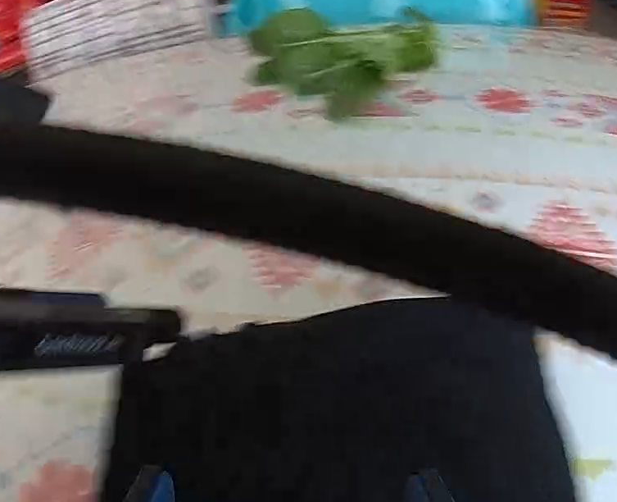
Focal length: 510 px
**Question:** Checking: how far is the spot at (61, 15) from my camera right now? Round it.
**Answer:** Close to 29 inches.

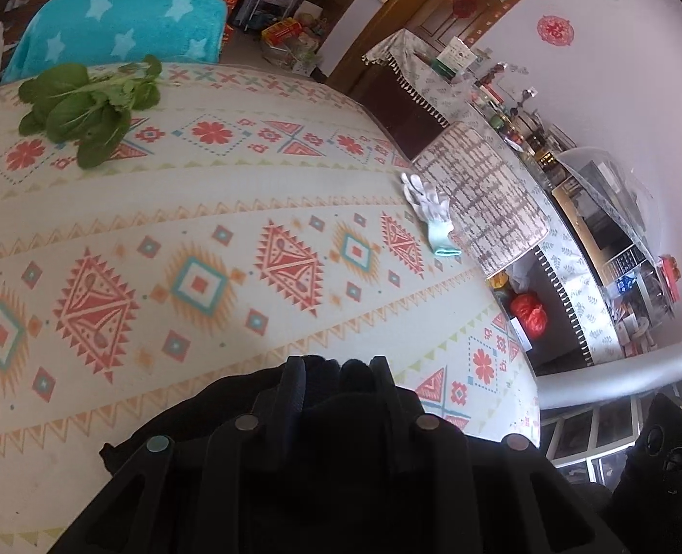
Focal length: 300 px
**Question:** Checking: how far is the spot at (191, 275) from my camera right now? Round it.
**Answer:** Close to 9 inches.

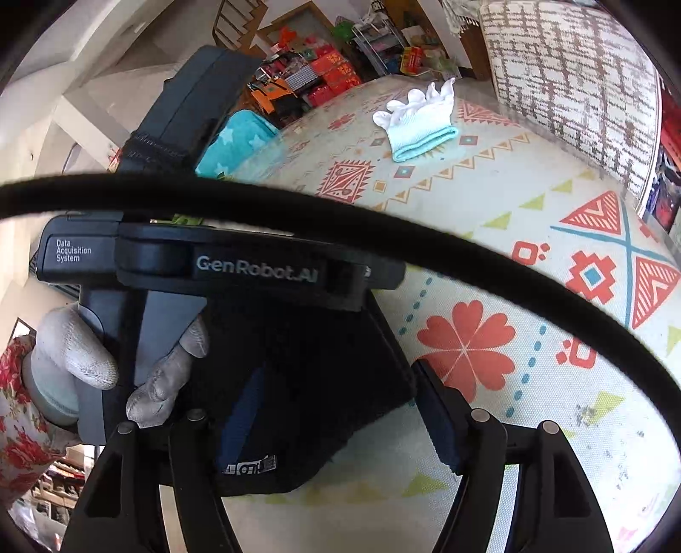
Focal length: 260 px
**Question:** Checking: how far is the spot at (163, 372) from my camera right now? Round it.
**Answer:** Close to 4 inches.

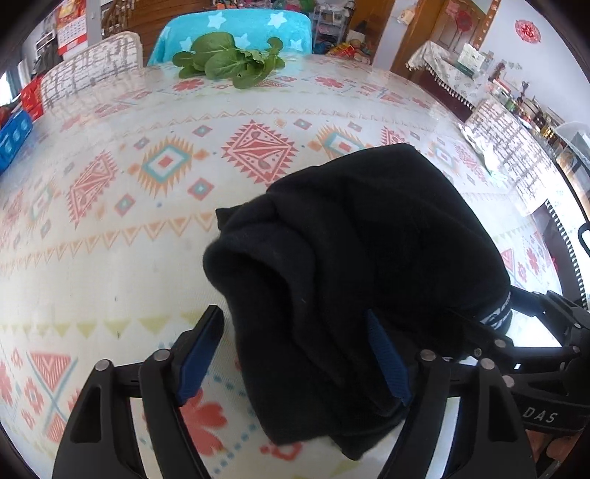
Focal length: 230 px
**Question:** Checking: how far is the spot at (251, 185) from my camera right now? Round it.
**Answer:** Close to 7 inches.

